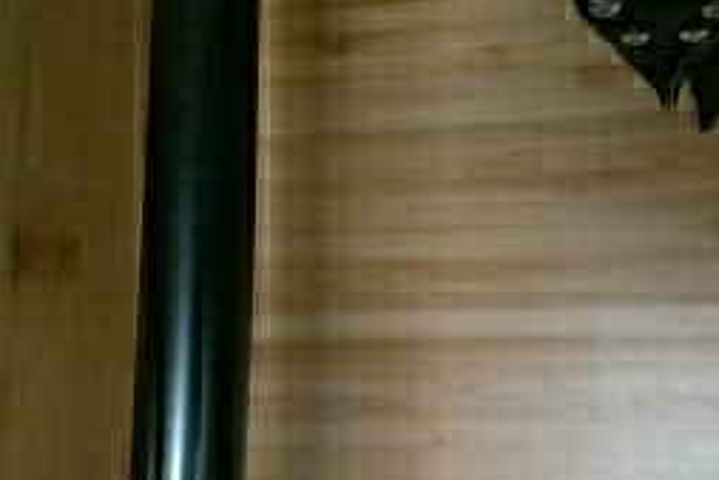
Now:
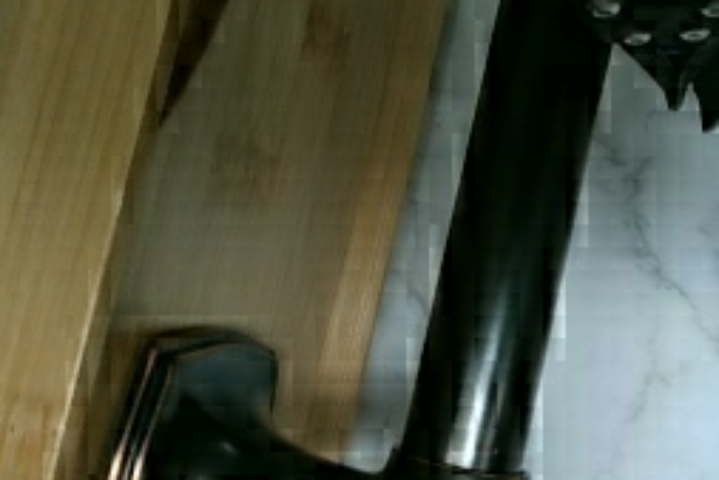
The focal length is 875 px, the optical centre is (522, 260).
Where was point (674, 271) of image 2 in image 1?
out of view
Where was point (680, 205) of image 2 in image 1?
out of view
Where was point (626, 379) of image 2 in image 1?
out of view
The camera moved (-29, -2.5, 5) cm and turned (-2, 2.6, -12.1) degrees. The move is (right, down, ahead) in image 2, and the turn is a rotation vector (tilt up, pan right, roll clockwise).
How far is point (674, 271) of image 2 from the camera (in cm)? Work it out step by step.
In image 1: out of view, so can't triangulate
Estimated depth ≈ 22.8 cm
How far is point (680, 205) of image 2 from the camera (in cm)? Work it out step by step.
In image 1: out of view, so can't triangulate
Estimated depth ≈ 23.0 cm
